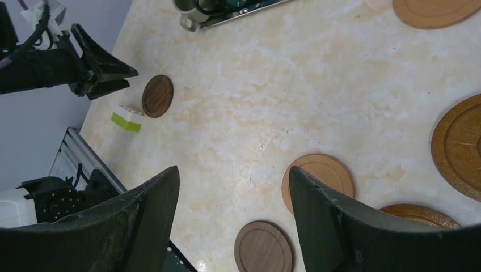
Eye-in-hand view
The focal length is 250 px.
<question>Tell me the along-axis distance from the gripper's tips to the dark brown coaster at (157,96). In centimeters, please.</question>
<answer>30.5</answer>
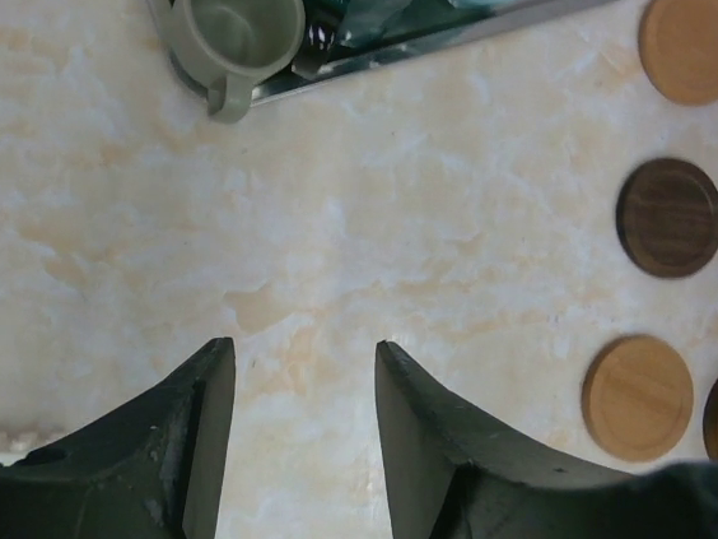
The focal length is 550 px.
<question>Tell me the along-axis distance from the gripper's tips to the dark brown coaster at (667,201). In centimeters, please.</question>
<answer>22.2</answer>
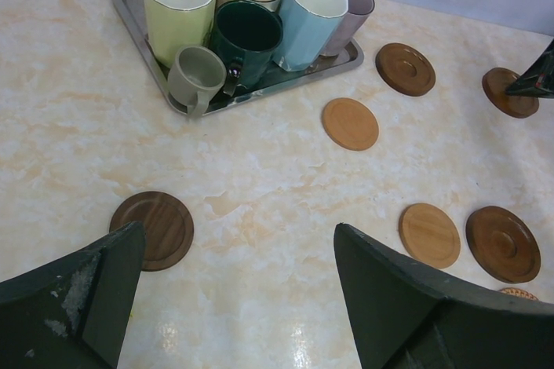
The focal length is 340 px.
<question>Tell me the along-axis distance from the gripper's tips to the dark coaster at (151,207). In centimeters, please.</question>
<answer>14.7</answer>
